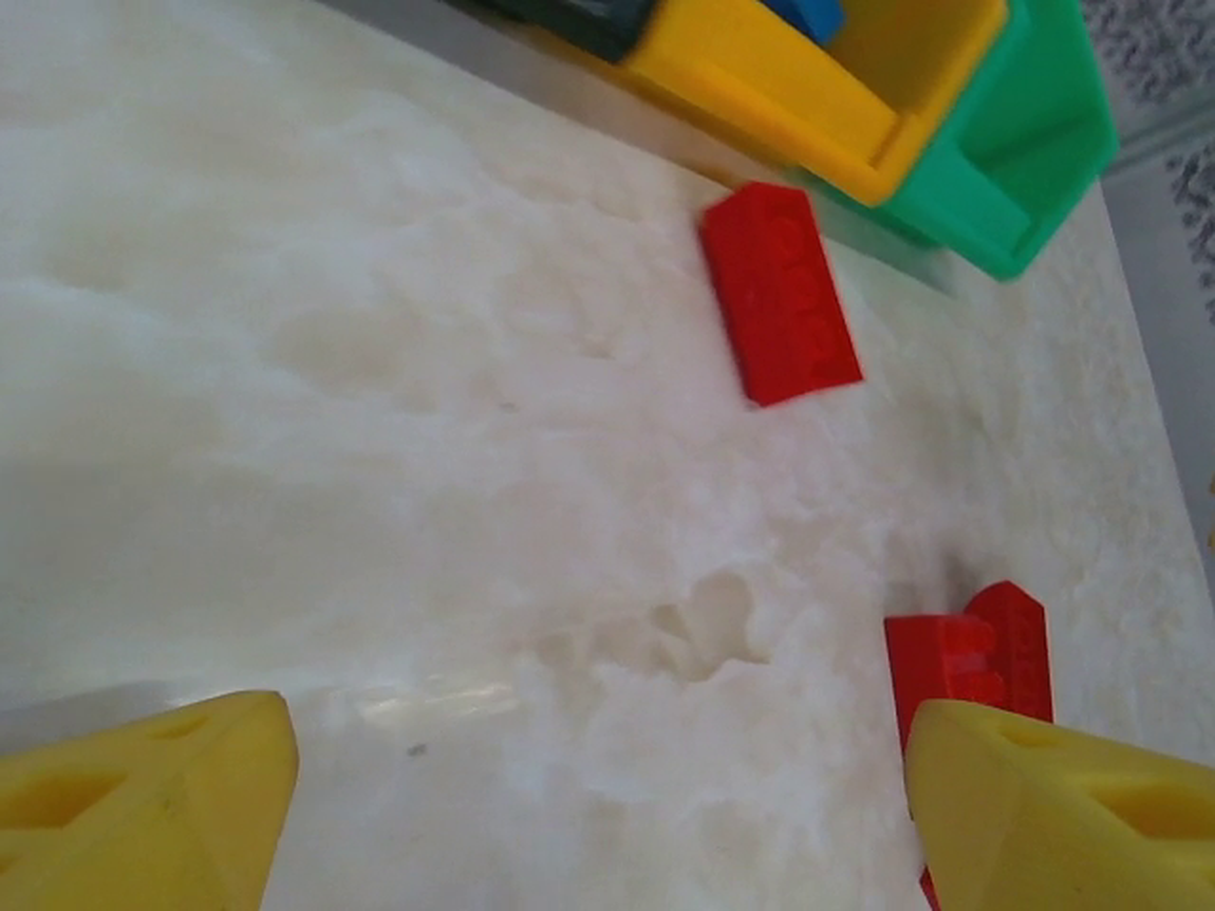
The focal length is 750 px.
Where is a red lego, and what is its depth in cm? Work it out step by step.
Pixel: (766, 255)
Opposite edges: (745, 187), (806, 392)
Size in the image = sqrt((806 - 745)**2 + (392 - 187)**2) = 214 px
Real size ~ 6.2 cm
Distance = focal length * real size / size in the image = 750 * 6.2 / 214 = 21.7 cm
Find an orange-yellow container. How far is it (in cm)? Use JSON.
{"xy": [849, 109], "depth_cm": 22.7}
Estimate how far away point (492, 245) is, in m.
0.18
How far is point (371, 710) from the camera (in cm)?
13.3
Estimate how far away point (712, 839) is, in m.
0.18
